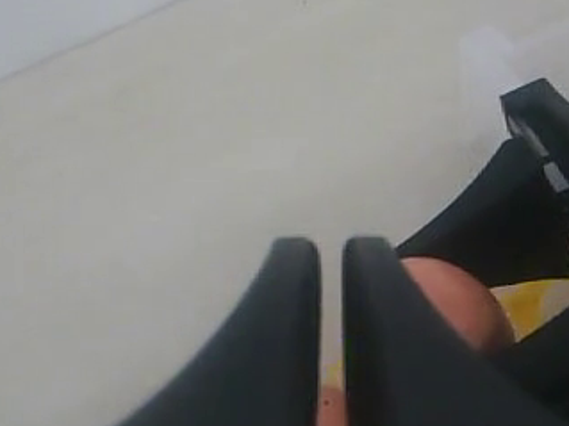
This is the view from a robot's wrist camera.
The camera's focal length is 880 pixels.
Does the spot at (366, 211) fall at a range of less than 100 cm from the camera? Yes
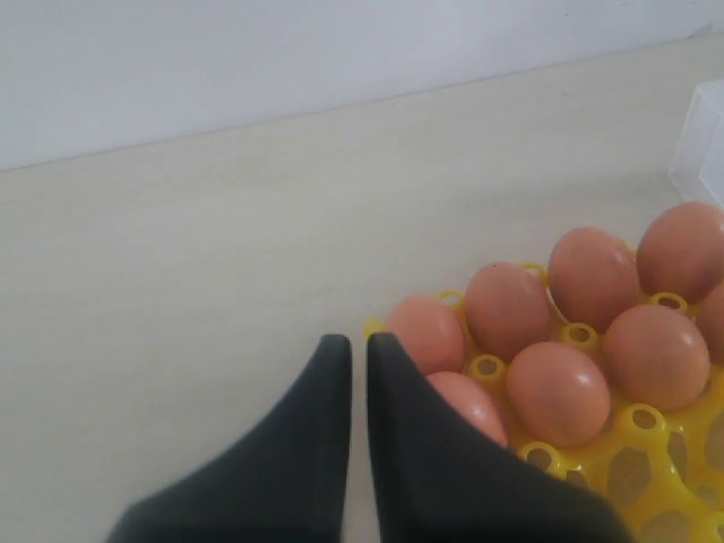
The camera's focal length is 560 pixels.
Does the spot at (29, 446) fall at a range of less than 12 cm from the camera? No
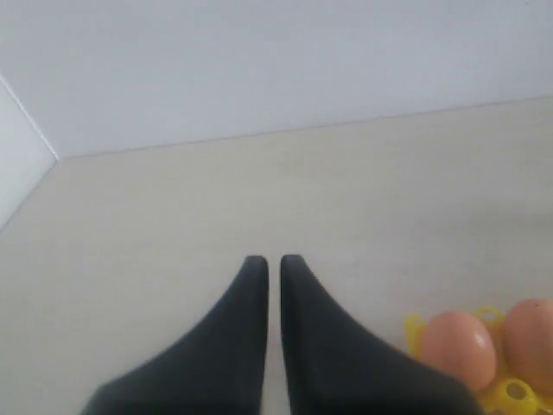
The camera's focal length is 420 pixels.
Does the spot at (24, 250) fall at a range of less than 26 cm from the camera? No
